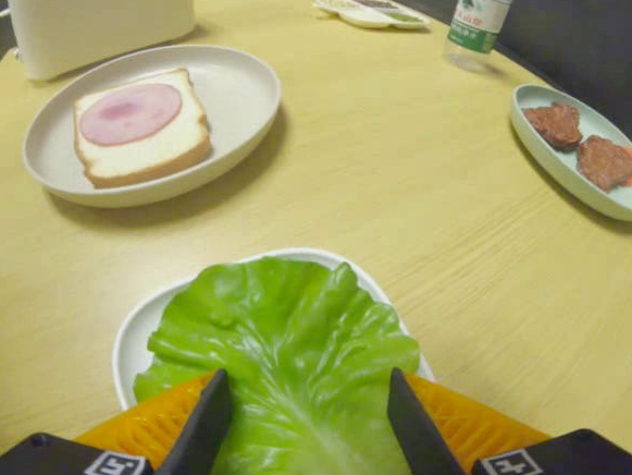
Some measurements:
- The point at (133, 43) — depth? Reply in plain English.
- Looks like 12.4 inches.
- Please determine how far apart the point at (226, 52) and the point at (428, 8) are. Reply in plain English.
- It comes to 24.0 inches.
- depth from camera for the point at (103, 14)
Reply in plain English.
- About 10.2 inches.
